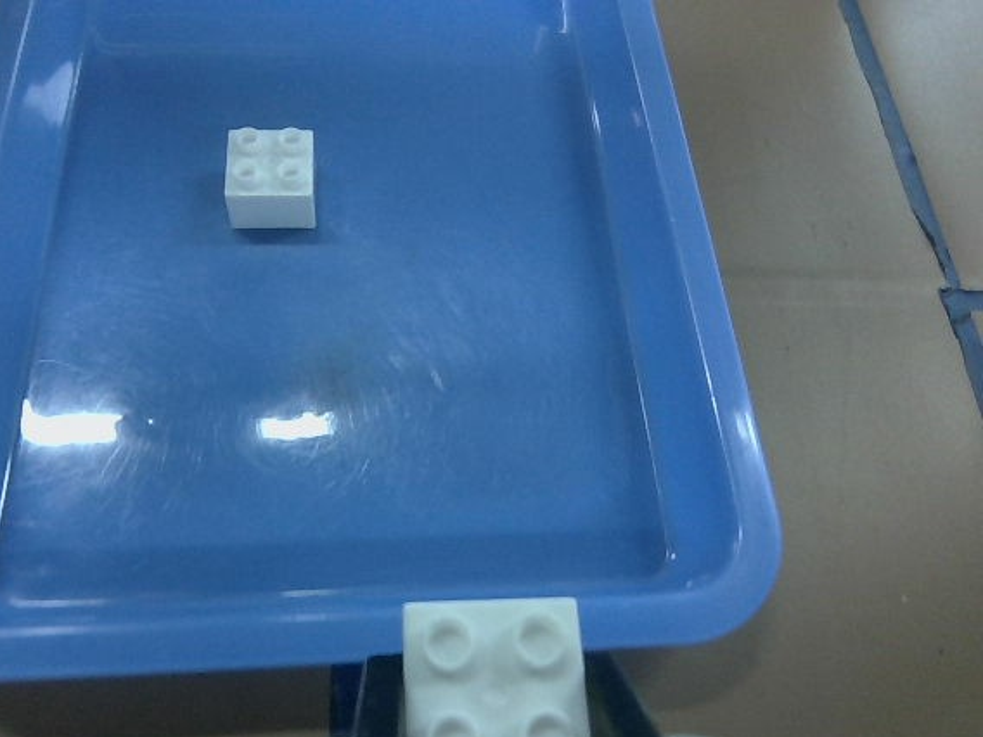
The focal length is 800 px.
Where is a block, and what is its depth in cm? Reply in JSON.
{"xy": [492, 666], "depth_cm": 14.4}
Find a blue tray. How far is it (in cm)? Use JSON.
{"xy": [189, 445], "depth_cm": 27.2}
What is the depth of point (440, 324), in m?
0.299
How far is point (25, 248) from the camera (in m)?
0.293
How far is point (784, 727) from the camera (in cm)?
24.6
